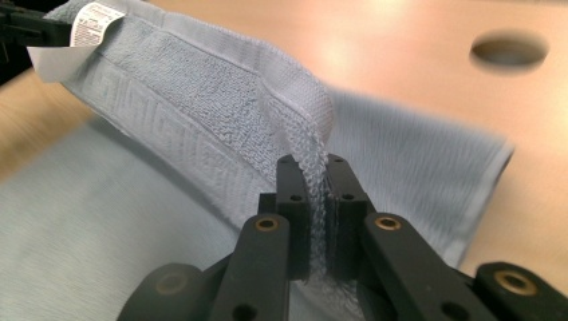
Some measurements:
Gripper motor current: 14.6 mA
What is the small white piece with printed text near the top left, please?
A fabric label.
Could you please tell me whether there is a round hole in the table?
Yes, there is a round hole in the tabletop.
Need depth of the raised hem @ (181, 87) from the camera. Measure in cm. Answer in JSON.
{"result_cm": 18}
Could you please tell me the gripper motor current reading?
The gripper motor current is 14.6 mA.
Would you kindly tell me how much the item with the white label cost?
I can't tell from the photo.
